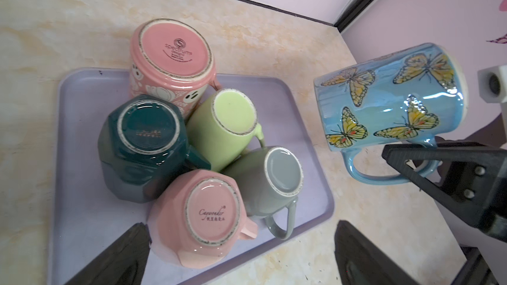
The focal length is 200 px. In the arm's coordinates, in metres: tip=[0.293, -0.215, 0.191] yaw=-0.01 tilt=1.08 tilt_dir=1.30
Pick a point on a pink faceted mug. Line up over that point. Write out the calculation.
Pink faceted mug: pixel (198, 221)
Spot straight below the gripper: (201, 240)
Gap right in the image ≈ -0.003 m
Gap up in the image ≈ 0.012 m
Image right, in the arm's axes = (cos(yaw), sin(yaw)) = (cos(-0.01), sin(-0.01)) = (1.000, -0.010)
Image up, in the arm's axes = (-sin(yaw), cos(yaw)) = (0.010, 1.000)
Move = gap right × image right + gap up × image up = -0.003 × (1.000, -0.010) + 0.012 × (0.010, 1.000) = (-0.003, 0.012) m
New position = tip + move = (0.293, -0.215) + (-0.003, 0.012) = (0.290, -0.203) m
Distance to move = √((-0.003)² + 0.012²) = 0.012 m
Lined up before the move (within 0.02 m)? 0.012 < 0.02, so yes
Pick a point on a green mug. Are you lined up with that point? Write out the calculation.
Green mug: pixel (223, 125)
Spot straight below the gripper: (201, 240)
Gap right in the image ≈ 0.016 m
Gap up in the image ≈ 0.099 m
Image right, in the arm's axes = (cos(yaw), sin(yaw)) = (cos(-0.01), sin(-0.01)) = (1.000, -0.010)
Image up, in the arm's axes = (-sin(yaw), cos(yaw)) = (0.010, 1.000)
Move = gap right × image right + gap up × image up = 0.016 × (1.000, -0.010) + 0.099 × (0.010, 1.000) = (0.017, 0.099) m
New position = tip + move = (0.293, -0.215) + (0.017, 0.099) = (0.310, -0.116) m
Distance to move = √(0.017² + 0.099²) = 0.100 m
Lined up (within 0.02 m)? 0.100 ≥ 0.02, so no
